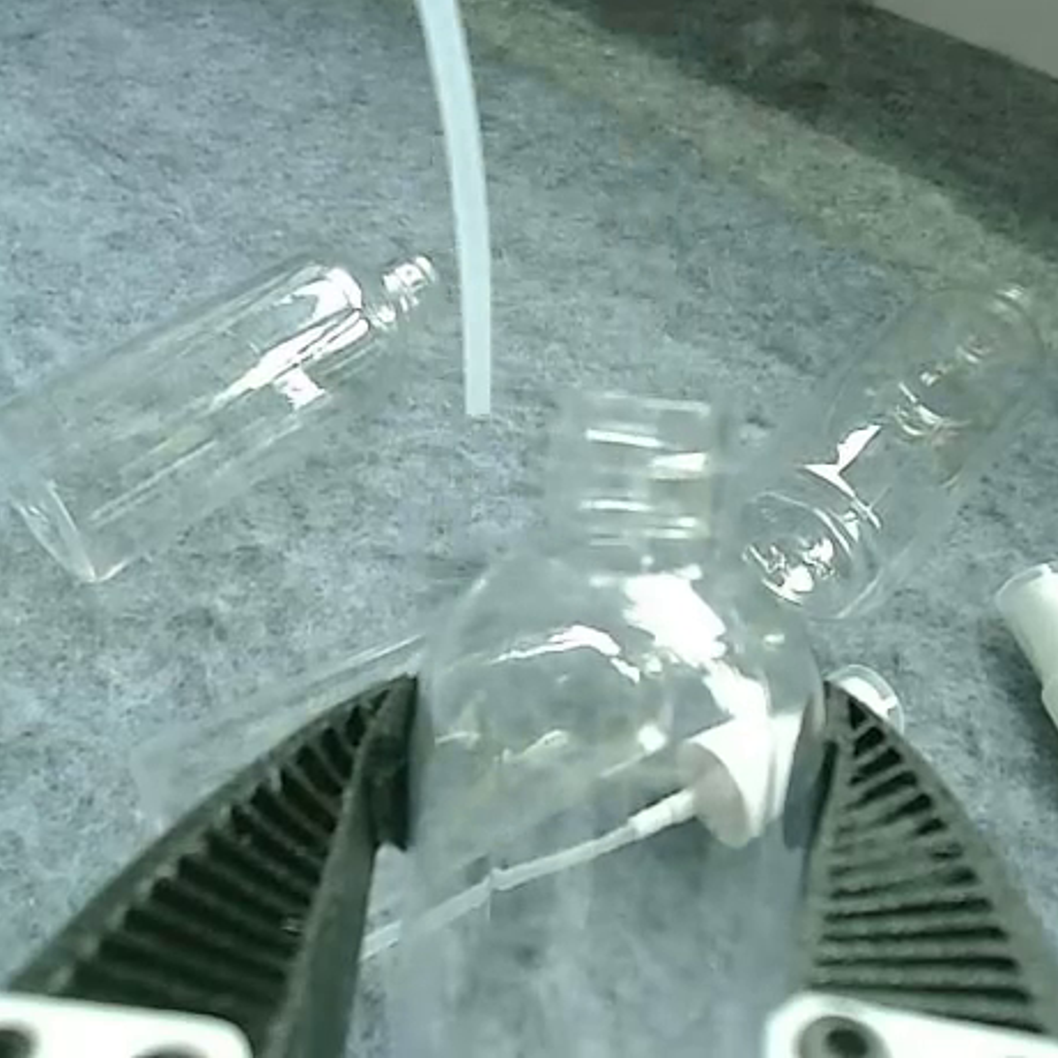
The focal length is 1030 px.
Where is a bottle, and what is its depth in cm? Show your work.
Pixel: (125, 449)
Edges: (20, 511), (433, 288)
Span in the image = sqrt((433 - 20)^2 + (511 - 288)^2) = 469 px
Real span: about 12.3 cm
Depth = focal length * real span / span in the image = 1030 * 12.3 / 469 = 27.0 cm
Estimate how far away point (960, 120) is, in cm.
37.3
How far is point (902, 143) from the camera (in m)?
0.36
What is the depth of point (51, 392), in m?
0.26
